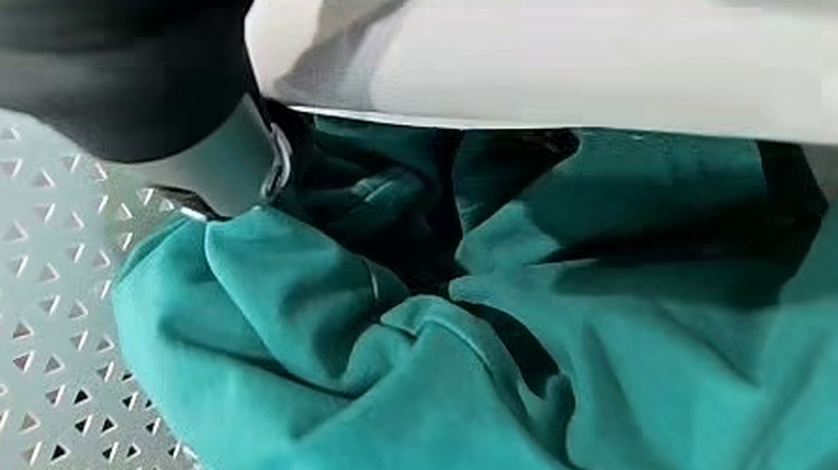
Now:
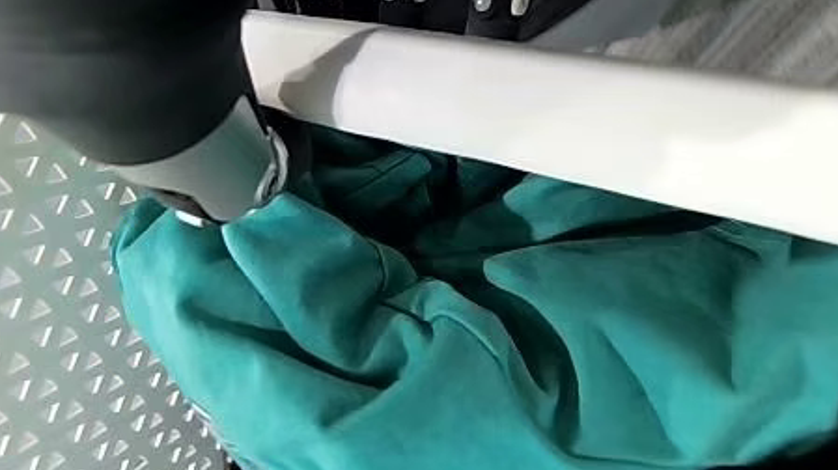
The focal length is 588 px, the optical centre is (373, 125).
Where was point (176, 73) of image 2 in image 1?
on the gripper
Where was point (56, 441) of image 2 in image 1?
out of view
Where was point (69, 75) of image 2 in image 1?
on the gripper
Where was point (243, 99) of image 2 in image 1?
on the gripper
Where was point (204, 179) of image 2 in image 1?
on the gripper
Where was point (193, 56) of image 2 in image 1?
on the gripper
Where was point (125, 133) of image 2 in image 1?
on the gripper
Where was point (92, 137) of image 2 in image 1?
on the gripper
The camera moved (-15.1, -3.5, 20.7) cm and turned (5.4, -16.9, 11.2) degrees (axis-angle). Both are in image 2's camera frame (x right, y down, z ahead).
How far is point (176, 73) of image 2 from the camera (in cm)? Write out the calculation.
Match in image 1: it moves with the camera, so can't triangulate
Estimated depth ~ 7.1 cm
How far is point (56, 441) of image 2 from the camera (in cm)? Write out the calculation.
Match in image 1: out of view, so can't triangulate
Estimated depth ~ 19.0 cm
